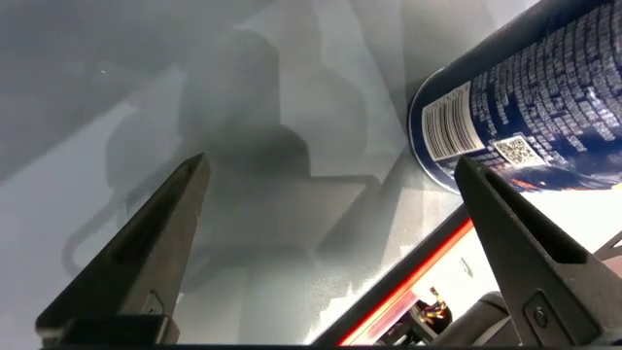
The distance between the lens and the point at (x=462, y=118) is 0.127 meters.
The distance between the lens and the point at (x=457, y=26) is 0.173 meters.
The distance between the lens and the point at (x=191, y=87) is 0.154 meters.
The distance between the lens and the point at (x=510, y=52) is 0.107 meters.
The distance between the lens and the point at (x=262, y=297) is 0.148 meters.
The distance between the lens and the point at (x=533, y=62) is 0.098 meters.
